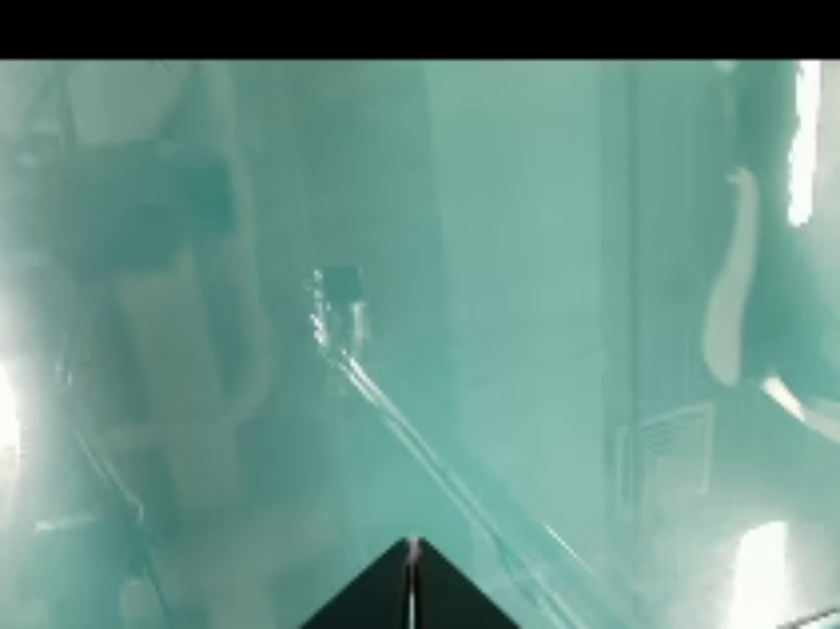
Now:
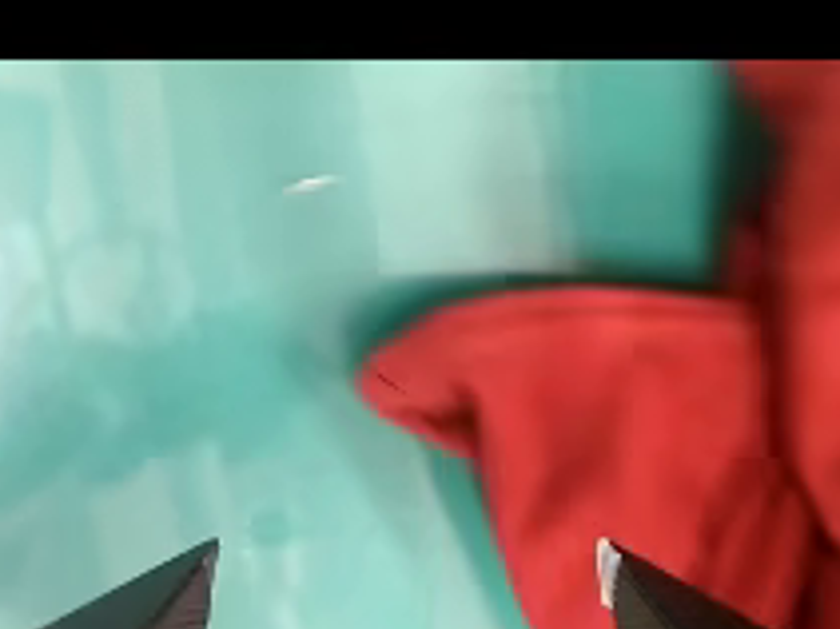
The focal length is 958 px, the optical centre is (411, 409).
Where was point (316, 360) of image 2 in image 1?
out of view
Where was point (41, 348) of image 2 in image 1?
out of view
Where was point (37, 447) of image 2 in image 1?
out of view
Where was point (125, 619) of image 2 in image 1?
on the gripper
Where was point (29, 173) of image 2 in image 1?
out of view
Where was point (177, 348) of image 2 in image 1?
out of view
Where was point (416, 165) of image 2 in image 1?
out of view
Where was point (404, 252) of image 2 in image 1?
out of view
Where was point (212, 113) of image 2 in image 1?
out of view
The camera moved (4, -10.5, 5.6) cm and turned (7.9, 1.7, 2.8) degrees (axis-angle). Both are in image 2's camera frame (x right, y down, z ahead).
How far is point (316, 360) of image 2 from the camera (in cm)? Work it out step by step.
Same point in image 1: out of view, so can't triangulate
Estimated depth ≈ 21.8 cm
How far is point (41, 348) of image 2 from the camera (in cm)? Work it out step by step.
Same point in image 1: out of view, so can't triangulate
Estimated depth ≈ 19.2 cm
